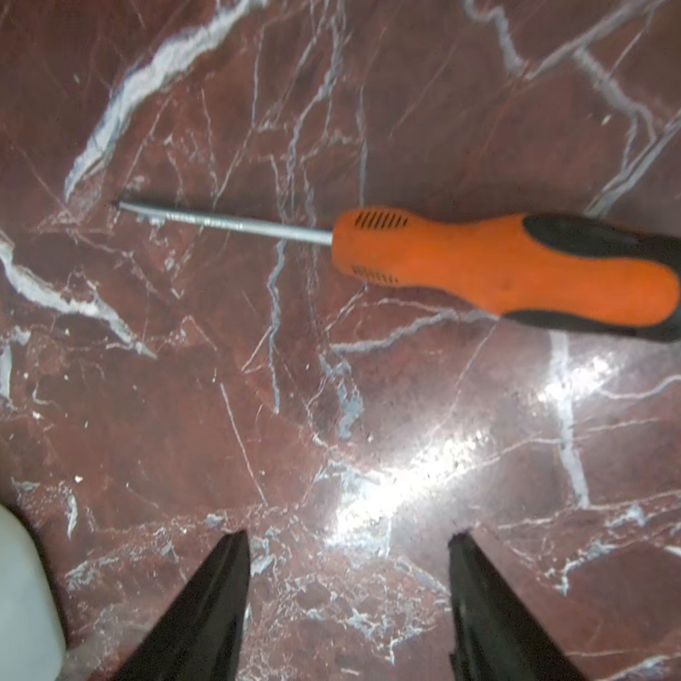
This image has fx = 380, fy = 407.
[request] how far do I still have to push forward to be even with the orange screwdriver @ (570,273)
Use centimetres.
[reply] Around 3 centimetres forward.
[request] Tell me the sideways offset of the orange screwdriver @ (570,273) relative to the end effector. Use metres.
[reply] Close to 0.06 metres right.
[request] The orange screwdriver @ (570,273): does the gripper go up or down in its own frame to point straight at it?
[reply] Shift up.
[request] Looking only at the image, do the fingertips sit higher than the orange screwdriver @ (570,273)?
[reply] No.
